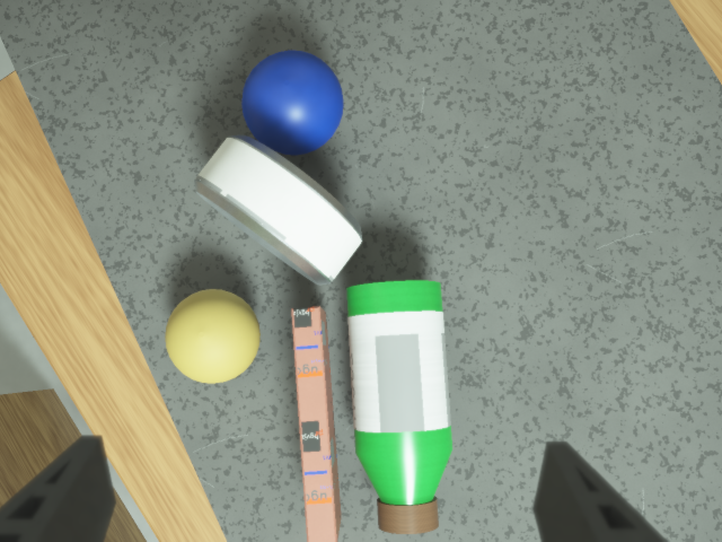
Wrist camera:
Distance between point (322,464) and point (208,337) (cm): 8.2 cm
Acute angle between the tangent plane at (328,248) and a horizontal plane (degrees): 56°
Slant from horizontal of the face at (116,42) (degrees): 0°
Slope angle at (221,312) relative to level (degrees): 36°
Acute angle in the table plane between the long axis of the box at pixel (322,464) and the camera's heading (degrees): 1°
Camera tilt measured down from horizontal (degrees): 83°
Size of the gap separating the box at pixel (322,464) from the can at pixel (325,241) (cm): 1.1 cm
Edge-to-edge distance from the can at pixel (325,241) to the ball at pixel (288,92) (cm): 0.8 cm
